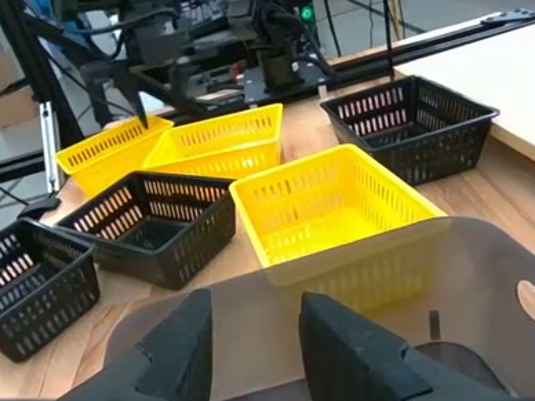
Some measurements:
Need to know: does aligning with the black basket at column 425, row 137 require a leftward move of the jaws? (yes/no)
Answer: no
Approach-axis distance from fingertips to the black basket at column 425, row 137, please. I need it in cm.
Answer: 28
